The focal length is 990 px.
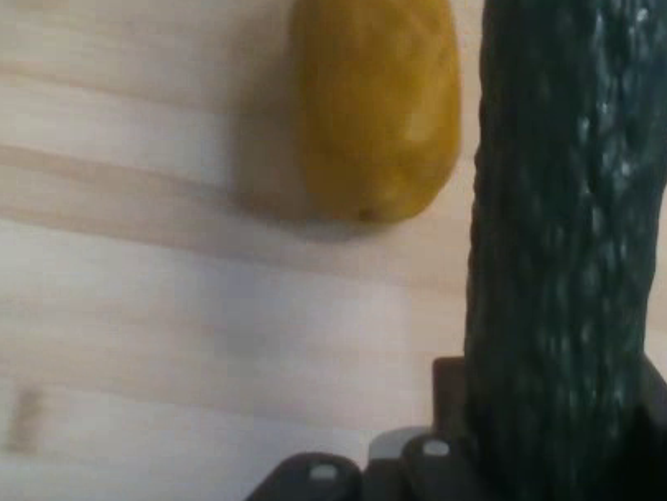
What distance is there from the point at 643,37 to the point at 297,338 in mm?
203

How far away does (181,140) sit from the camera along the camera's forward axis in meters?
0.331

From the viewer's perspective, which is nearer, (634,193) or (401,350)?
(634,193)

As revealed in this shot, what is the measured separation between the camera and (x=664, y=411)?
146mm

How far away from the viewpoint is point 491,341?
5.72 inches

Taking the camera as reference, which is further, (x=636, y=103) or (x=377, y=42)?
(x=377, y=42)

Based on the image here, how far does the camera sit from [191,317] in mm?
318

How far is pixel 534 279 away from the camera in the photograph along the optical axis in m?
0.140

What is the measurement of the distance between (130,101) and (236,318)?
8.1 cm

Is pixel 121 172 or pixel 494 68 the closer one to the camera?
pixel 494 68

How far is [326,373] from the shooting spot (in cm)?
31.8

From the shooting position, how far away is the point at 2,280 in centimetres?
31.4

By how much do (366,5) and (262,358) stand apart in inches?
4.48

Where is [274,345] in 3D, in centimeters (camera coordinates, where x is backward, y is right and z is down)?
(-31.8, -1.9, 3.0)

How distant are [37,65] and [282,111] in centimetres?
8.1

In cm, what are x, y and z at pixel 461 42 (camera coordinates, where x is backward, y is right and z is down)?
(-35.1, 4.5, -7.4)

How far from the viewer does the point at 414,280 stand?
328 millimetres

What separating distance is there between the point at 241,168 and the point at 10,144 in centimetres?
7.4

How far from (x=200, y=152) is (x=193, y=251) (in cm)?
3.4

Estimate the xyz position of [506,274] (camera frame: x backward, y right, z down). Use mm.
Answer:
(-142, 25, 3)

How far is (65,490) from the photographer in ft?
0.991
